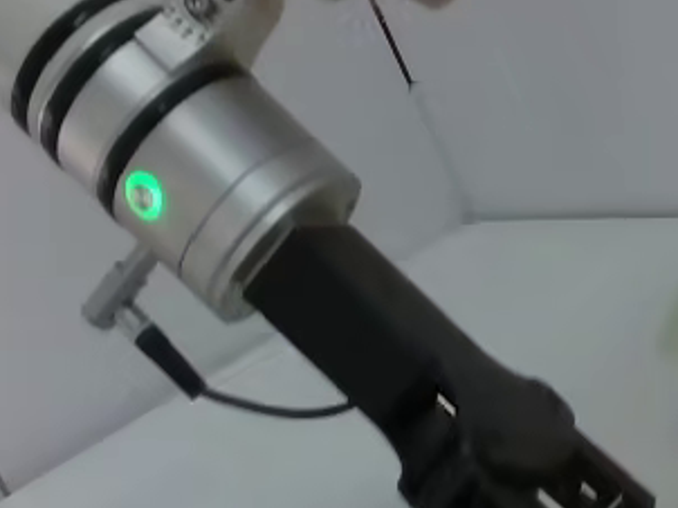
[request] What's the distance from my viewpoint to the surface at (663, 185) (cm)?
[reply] 86.7
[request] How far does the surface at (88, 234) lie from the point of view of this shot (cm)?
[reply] 98.1
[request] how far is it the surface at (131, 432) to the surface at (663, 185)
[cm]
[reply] 40.4
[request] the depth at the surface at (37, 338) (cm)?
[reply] 97.0
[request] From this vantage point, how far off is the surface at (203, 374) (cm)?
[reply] 101.9
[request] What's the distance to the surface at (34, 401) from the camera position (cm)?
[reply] 97.2
